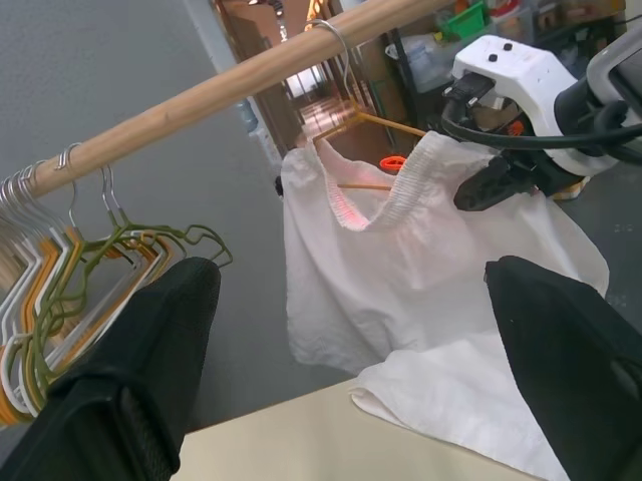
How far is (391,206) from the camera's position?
0.323 m

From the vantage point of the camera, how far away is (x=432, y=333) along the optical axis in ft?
1.282

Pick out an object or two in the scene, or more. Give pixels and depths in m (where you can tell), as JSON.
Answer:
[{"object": "wooden rail", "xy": [201, 95], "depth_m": 0.296}, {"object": "shorts", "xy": [400, 272], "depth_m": 0.381}, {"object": "wire hanger", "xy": [358, 115]}]

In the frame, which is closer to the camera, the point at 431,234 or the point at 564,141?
the point at 564,141

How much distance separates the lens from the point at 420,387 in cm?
35.6

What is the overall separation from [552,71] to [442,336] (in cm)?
24.8

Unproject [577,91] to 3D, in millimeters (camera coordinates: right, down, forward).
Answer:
(144, -85, 218)

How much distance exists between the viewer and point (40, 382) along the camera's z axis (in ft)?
0.961

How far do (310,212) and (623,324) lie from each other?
0.366m

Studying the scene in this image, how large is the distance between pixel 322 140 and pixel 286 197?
2.81 inches

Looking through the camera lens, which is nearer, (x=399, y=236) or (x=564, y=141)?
(x=564, y=141)

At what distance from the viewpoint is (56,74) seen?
0.520m

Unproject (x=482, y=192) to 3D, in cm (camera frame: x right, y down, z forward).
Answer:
(11.5, -3.6, 28.1)

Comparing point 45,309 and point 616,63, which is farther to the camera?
point 45,309

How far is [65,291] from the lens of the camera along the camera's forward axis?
35.6cm

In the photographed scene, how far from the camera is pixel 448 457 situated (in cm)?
28.6

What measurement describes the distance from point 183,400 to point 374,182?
364 millimetres

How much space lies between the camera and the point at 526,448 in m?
0.268
